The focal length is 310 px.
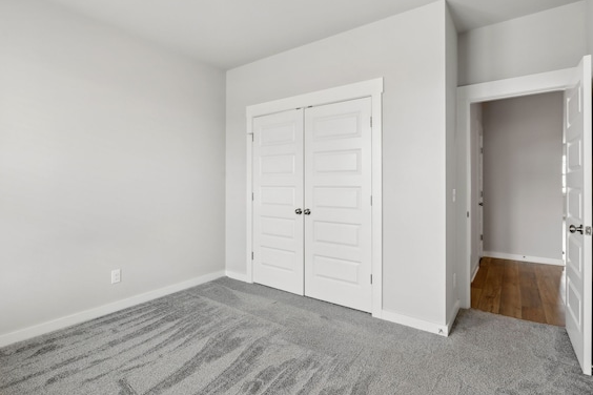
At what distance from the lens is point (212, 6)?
256 centimetres

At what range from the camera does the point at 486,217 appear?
17.7 feet

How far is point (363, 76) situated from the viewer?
2945 millimetres

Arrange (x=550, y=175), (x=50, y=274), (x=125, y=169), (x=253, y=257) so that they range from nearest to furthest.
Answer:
(x=50, y=274) < (x=125, y=169) < (x=253, y=257) < (x=550, y=175)

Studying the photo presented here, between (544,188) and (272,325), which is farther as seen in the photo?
(544,188)

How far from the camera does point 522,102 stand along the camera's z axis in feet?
16.3

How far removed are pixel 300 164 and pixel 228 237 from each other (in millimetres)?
1455

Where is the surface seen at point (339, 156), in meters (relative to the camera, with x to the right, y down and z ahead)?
(0.42, -0.41, 3.11)

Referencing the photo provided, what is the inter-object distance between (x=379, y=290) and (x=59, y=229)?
2.81 m

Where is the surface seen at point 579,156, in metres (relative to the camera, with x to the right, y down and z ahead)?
(1.87, -0.28, 2.14)

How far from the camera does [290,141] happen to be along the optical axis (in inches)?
137

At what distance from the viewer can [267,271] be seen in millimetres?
3731

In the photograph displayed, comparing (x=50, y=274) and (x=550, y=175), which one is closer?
(x=50, y=274)

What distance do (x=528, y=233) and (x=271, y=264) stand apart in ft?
13.6

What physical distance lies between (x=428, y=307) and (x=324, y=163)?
5.22 feet

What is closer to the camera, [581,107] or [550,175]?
[581,107]

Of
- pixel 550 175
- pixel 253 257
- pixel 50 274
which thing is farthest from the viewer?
pixel 550 175

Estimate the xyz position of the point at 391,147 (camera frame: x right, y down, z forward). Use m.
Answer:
(0.84, -0.45, 2.82)

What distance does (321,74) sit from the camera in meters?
3.21

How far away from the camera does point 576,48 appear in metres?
2.61

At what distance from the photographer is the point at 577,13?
8.51ft

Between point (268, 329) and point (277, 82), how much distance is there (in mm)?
2585

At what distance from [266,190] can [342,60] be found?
5.37 ft
